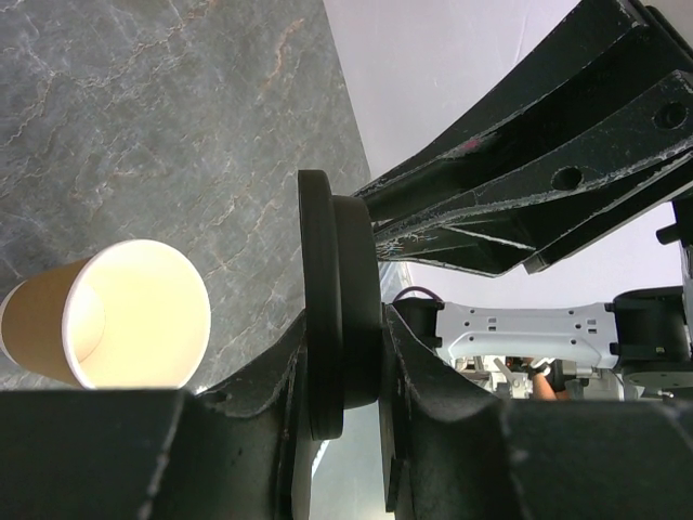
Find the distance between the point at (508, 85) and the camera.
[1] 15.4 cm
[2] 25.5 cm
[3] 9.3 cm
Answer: [1]
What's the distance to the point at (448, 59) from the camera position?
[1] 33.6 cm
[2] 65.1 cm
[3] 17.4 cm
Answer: [2]
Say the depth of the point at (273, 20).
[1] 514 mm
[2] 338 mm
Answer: [1]
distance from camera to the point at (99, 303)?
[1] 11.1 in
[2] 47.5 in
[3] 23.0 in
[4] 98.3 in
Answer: [1]
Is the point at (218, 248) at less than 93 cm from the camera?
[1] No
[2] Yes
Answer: [2]
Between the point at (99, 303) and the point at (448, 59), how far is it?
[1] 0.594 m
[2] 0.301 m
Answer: [1]
